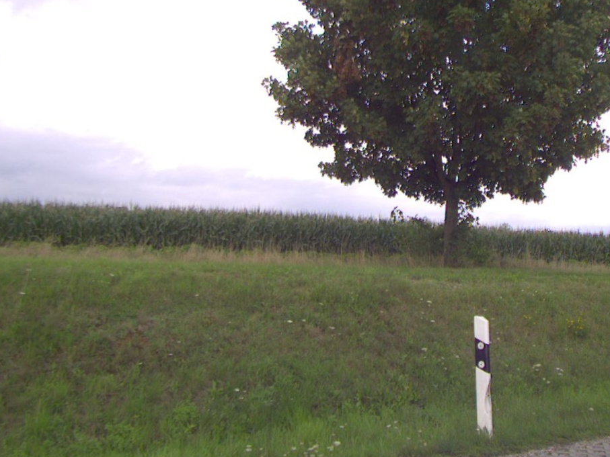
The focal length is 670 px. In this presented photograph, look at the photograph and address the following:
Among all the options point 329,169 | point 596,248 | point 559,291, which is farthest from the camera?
point 596,248

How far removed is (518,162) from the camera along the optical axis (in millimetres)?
16888

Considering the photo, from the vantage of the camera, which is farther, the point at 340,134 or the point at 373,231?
the point at 373,231

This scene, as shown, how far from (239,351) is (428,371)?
2166 millimetres

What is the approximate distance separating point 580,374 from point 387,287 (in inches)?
108

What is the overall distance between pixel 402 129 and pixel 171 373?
38.0ft

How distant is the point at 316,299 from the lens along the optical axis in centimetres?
851

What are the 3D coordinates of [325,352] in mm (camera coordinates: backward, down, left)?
(-7721, 1385, -245)

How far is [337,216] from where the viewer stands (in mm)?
28111

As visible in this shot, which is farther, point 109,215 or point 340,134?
point 109,215

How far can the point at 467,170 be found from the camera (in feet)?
52.5

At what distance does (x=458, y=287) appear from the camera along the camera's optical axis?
9592 mm

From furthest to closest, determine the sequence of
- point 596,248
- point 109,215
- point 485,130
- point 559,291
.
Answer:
point 596,248 → point 109,215 → point 485,130 → point 559,291

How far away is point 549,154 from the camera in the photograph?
16.4 meters

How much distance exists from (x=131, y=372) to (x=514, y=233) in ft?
83.2

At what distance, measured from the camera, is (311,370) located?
7218 mm

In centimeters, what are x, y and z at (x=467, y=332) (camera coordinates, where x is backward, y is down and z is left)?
(-861, 132, -214)

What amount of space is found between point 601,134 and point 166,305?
1188 centimetres

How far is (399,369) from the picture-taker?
7646 mm

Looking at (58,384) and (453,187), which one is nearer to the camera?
(58,384)

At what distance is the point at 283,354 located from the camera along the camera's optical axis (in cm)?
751

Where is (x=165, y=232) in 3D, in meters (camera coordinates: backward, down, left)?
(-25.51, 0.18, 5.10)

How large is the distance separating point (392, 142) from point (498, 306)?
24.9ft
